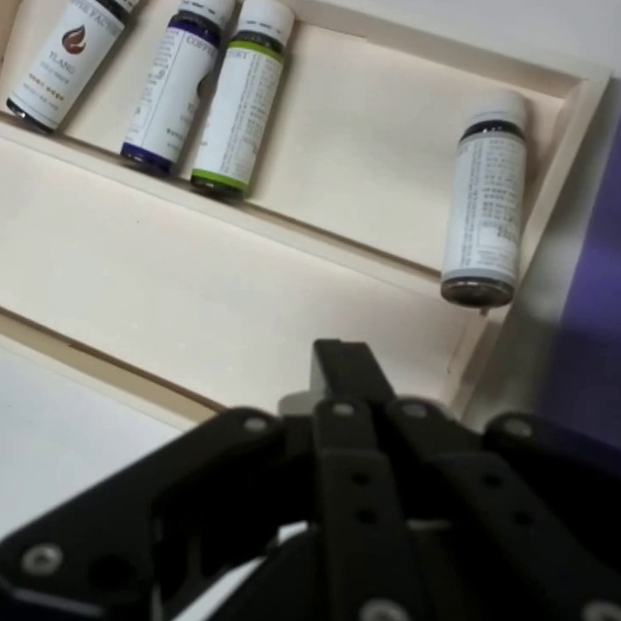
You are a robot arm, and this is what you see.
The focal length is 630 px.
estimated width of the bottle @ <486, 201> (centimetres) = 2.3
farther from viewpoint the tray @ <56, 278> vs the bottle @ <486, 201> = tray
